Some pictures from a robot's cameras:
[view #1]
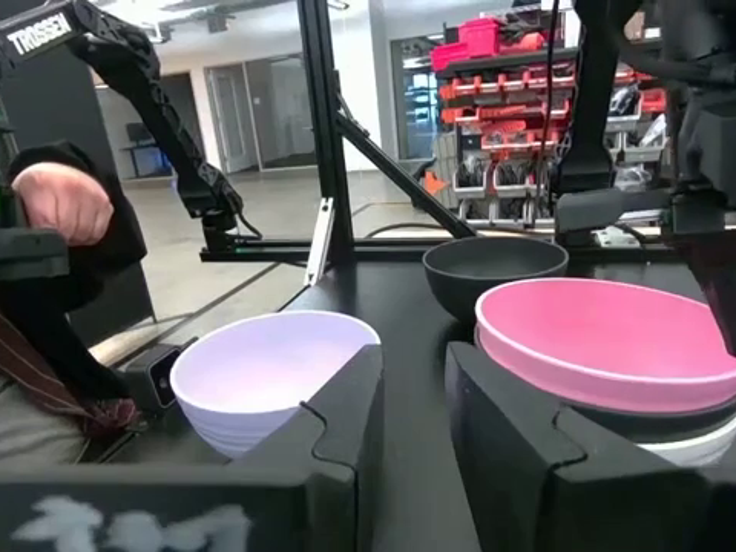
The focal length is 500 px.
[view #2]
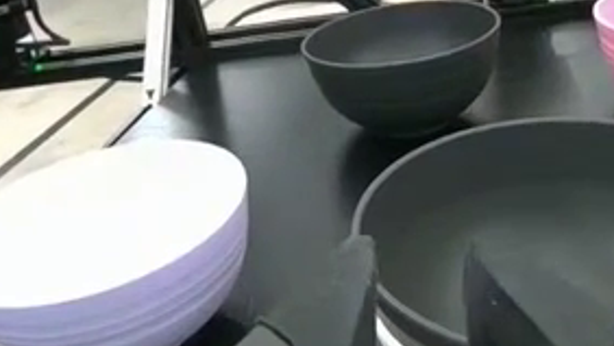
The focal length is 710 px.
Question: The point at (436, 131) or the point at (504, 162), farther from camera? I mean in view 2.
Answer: The point at (436, 131).

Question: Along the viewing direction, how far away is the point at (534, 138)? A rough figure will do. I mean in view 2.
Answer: About 0.32 m.

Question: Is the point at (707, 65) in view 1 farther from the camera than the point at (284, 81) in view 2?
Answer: No.

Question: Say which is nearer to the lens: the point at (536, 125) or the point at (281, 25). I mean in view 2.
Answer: The point at (536, 125).

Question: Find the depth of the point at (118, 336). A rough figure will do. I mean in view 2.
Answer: About 0.32 m.

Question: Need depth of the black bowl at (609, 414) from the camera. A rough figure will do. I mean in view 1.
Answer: About 0.24 m.

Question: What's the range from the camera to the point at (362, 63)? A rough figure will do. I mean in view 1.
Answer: About 4.41 m.

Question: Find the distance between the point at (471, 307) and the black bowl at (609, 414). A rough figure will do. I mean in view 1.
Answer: About 0.26 m.

